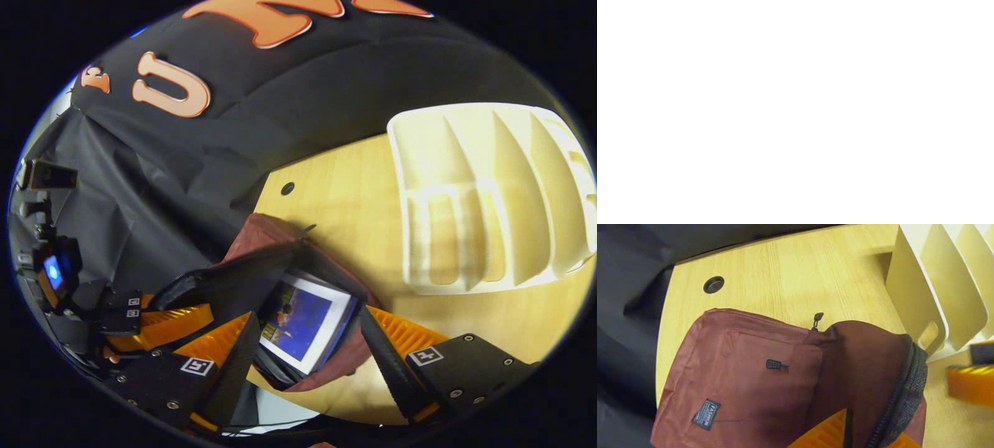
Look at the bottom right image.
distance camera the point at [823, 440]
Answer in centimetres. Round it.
About 11 cm

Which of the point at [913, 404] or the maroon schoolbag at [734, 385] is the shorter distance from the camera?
The point at [913, 404]

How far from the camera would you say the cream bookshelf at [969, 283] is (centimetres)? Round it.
About 28 cm

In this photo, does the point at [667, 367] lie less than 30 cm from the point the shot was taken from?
No

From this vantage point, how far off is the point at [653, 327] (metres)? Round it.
About 0.62 m

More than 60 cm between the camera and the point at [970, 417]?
No

